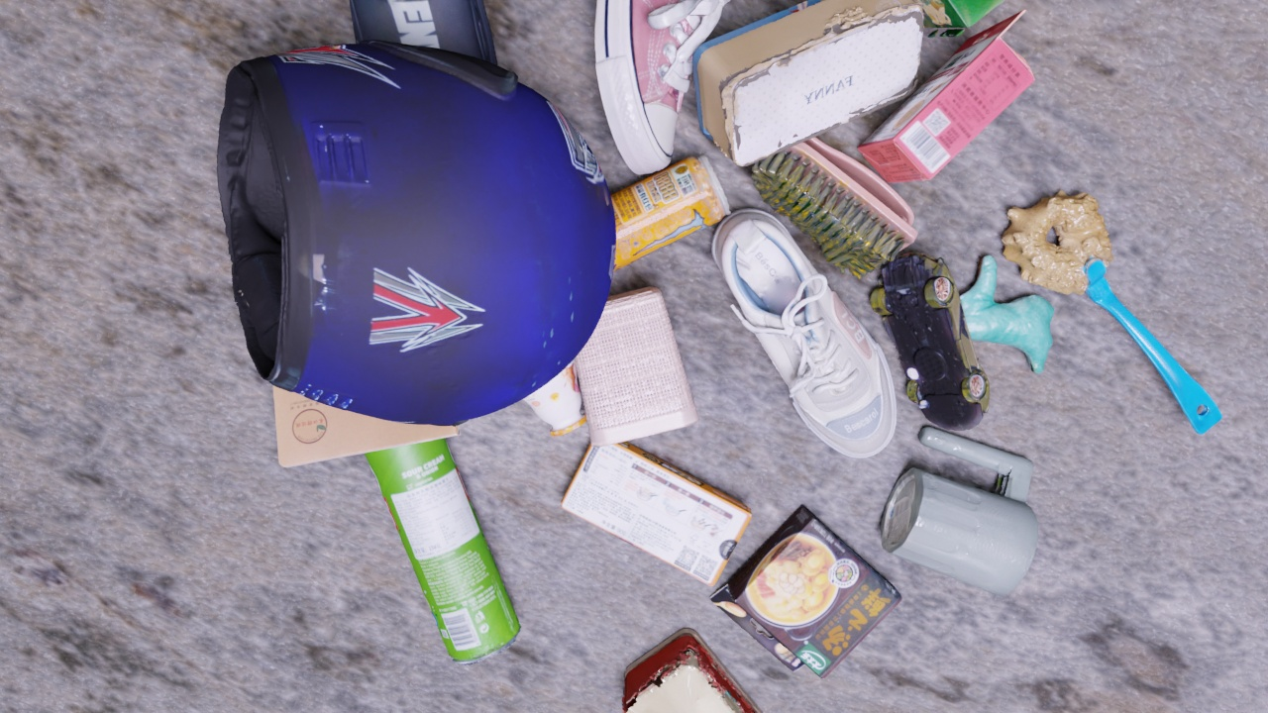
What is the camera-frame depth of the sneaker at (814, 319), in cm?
74.7
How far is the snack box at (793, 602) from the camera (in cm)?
81.7
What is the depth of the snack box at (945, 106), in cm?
70.0
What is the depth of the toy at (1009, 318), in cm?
77.4
